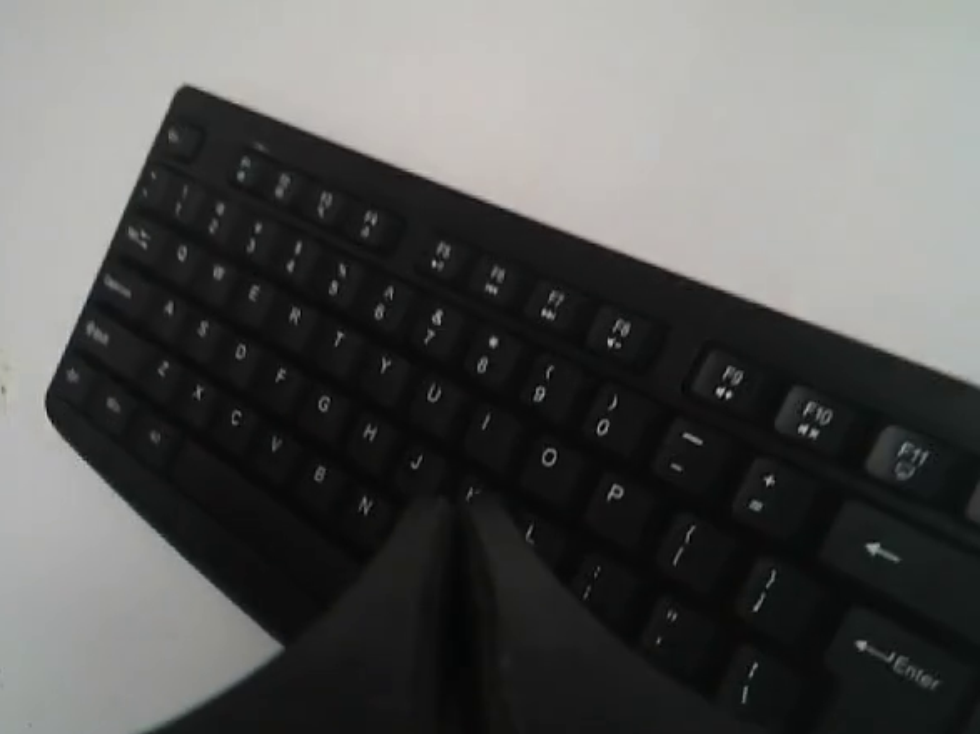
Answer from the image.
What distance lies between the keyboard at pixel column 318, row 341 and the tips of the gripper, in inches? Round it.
around 6 inches
